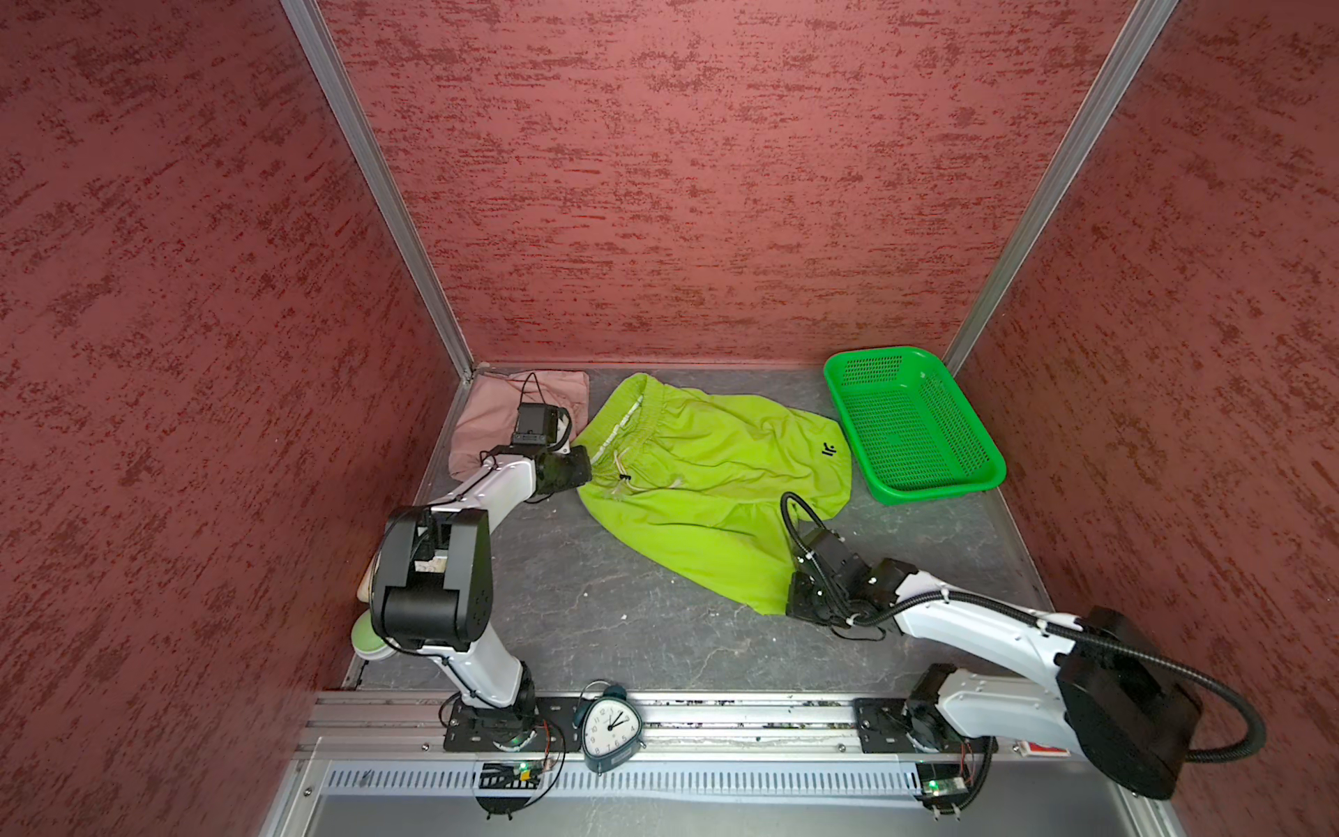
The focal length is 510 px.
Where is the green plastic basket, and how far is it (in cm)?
(912, 434), 110.7 cm
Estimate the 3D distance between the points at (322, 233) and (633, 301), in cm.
55.8
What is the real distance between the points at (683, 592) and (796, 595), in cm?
21.5
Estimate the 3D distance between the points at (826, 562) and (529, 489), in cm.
40.8
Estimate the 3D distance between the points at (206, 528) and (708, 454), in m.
0.756
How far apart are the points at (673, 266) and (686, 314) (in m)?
0.132
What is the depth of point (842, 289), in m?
1.090
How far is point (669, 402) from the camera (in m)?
1.142
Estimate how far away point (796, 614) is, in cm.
76.6
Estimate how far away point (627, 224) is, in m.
0.970
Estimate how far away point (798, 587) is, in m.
0.781
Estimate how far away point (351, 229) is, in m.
0.850
